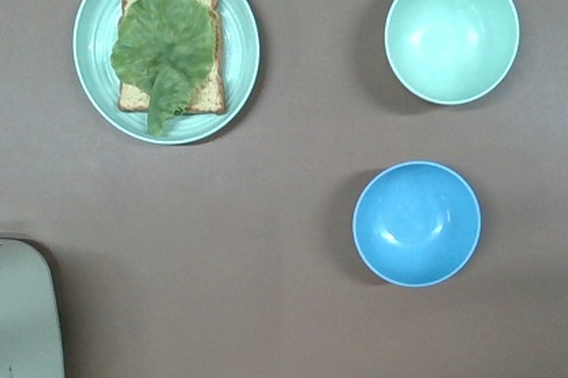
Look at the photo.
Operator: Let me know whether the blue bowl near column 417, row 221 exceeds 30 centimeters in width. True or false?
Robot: false
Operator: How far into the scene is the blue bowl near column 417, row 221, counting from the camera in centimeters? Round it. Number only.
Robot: 60
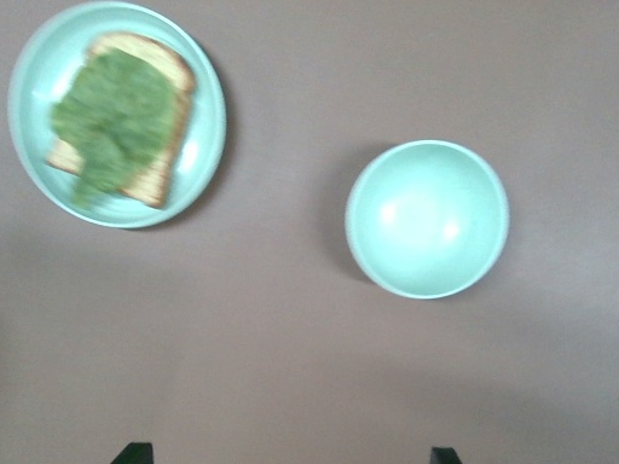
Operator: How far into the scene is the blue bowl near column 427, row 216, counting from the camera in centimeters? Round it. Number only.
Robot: 44
